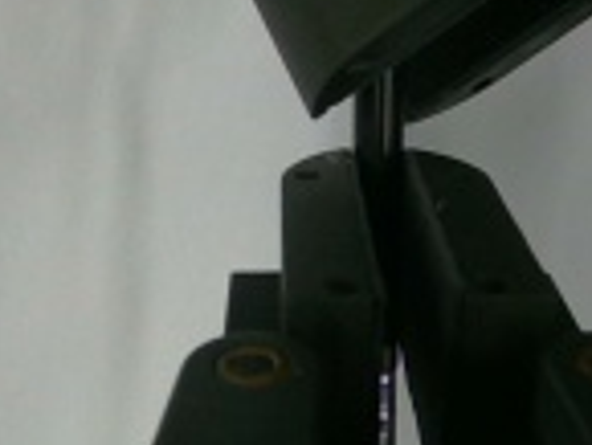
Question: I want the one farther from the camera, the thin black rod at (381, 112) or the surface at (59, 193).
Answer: the surface at (59, 193)

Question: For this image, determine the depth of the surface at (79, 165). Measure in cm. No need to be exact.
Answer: 17 centimetres

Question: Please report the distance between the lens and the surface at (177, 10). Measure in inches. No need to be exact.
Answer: 7 inches

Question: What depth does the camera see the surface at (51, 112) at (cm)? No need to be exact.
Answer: 17 centimetres

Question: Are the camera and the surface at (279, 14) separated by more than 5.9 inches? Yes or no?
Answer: no

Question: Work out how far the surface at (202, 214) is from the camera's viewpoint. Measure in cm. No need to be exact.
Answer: 17 centimetres

